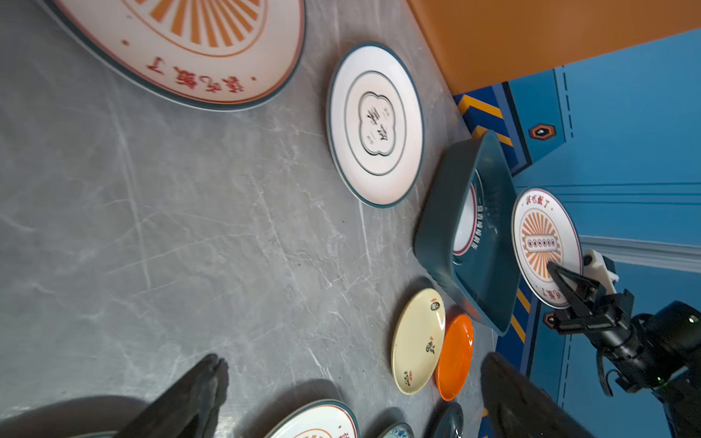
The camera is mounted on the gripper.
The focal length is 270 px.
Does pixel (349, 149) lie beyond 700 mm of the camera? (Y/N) N
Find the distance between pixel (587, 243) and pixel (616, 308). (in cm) 49.0 cm
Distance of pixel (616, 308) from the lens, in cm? 38.0 cm
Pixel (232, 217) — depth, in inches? 9.0 in
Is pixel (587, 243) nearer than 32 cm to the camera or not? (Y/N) N
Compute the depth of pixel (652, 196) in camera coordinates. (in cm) 55.1 cm
